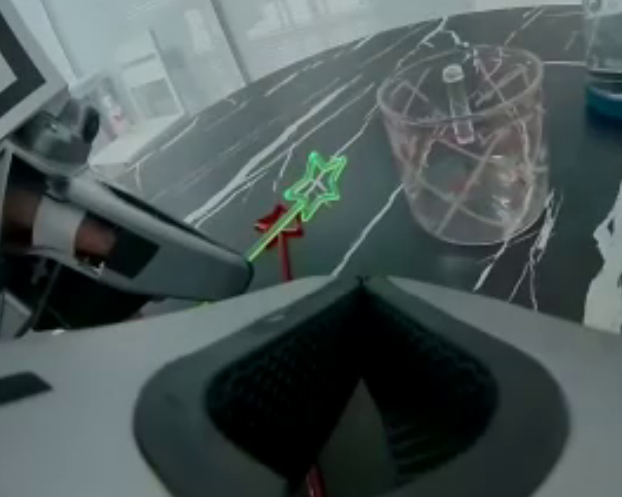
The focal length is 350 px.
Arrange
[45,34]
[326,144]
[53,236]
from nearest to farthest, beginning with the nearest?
1. [53,236]
2. [326,144]
3. [45,34]

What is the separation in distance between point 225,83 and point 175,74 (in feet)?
0.936

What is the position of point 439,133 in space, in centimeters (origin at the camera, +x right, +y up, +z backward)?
(5.7, 4.8, -14.5)

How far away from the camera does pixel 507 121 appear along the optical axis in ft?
0.438

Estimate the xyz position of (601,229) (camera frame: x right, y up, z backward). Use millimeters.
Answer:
(157, -2, -163)

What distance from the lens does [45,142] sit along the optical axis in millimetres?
135

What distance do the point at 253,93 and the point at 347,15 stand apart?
3.162ft

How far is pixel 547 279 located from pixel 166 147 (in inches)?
19.49

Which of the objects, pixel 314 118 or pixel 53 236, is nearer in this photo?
pixel 53 236

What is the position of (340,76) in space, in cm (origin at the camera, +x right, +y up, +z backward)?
(3.8, 23.8, -46.0)

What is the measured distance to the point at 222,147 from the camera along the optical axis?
16.75 inches

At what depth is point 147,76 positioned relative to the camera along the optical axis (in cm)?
160.6

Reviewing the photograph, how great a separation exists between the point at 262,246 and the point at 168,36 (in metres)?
1.699

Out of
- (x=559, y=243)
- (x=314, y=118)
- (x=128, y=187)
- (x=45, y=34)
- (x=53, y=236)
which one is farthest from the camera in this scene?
(x=45, y=34)

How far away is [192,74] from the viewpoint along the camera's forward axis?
1614 millimetres

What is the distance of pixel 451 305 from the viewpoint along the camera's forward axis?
3.72 inches

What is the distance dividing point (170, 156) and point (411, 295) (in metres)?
0.443

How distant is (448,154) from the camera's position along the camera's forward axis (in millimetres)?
152

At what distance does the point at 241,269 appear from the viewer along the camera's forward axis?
19.5 centimetres

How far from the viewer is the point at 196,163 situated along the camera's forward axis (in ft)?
1.365

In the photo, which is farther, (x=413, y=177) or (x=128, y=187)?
(x=128, y=187)

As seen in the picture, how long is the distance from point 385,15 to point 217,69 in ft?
2.813

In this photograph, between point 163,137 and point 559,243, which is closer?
point 559,243
